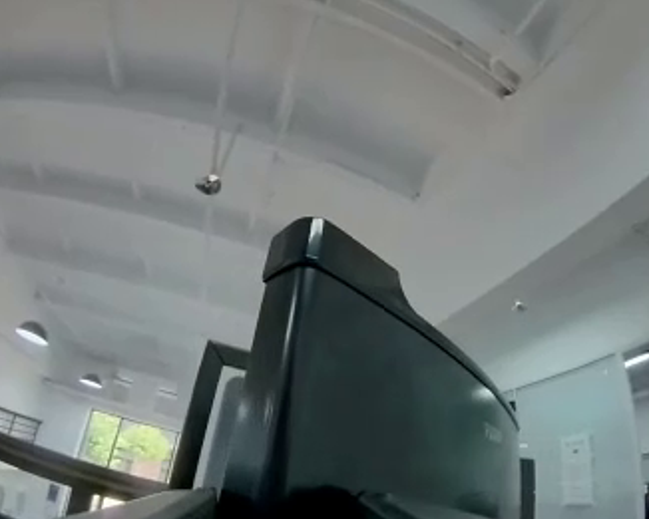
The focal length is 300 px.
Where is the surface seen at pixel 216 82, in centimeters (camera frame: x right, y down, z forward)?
(-84.9, -151.8, 236.9)

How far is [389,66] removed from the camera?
221.5cm

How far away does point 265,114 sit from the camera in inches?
101.55

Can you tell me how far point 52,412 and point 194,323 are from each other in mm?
4261

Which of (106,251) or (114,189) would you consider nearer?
(114,189)

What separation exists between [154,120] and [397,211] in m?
2.468

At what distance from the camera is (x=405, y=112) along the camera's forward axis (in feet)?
8.138

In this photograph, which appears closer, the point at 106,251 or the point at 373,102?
the point at 373,102

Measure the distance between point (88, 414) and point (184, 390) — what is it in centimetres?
236.6

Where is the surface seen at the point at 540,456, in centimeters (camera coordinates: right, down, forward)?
(237.5, 189.6, 240.7)

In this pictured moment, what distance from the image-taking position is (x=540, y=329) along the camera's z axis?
3.185 meters

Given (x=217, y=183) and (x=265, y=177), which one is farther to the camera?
(x=265, y=177)

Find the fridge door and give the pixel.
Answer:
[369,384]

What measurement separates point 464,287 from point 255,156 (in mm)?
2214

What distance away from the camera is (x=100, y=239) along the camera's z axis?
3748 millimetres

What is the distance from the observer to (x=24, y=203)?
3109mm

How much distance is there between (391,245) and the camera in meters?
3.089

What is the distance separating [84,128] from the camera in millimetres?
2563
